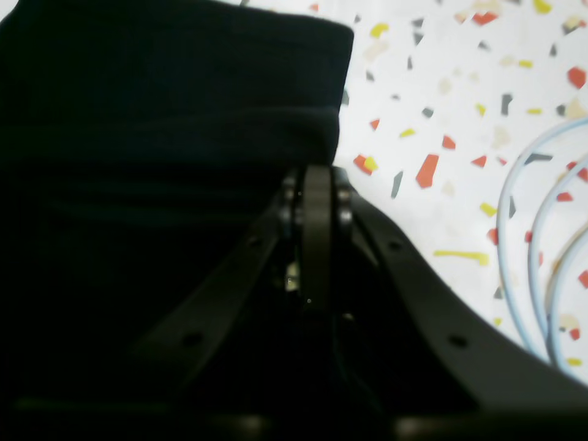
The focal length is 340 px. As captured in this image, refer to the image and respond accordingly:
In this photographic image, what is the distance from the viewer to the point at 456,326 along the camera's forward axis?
57 millimetres

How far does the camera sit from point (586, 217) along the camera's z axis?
0.552 ft

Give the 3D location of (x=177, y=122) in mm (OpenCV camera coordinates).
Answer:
(-56, -47, 167)

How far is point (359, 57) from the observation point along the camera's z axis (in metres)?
0.189

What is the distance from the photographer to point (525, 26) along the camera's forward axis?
0.193m

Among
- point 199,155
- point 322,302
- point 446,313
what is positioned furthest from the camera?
point 199,155

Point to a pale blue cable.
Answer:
(533, 247)

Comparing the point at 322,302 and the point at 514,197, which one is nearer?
the point at 322,302

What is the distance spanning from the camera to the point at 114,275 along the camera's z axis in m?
0.158

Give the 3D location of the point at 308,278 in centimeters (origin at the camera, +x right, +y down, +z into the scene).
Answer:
(0.4, 1.7, 9.6)

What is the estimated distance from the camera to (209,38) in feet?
0.587

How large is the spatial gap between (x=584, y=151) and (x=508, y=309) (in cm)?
10.3

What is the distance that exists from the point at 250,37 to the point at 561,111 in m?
0.181

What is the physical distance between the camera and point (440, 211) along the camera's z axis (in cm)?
17.0

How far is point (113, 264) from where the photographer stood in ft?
0.520

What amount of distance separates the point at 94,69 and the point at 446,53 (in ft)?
0.628

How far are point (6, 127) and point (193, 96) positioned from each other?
0.086 m

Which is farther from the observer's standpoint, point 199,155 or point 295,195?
point 199,155
